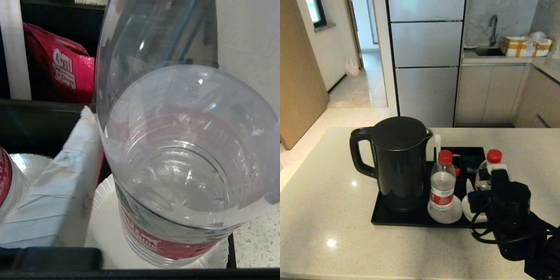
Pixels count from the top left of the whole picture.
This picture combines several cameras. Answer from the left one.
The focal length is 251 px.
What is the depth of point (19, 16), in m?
0.175
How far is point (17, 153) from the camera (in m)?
0.198
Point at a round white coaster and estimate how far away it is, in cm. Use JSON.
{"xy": [103, 230], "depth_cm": 17.4}
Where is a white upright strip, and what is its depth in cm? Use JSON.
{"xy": [14, 51], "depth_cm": 17.8}
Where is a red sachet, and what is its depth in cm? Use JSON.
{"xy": [68, 73], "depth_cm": 18.1}
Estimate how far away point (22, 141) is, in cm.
18.5
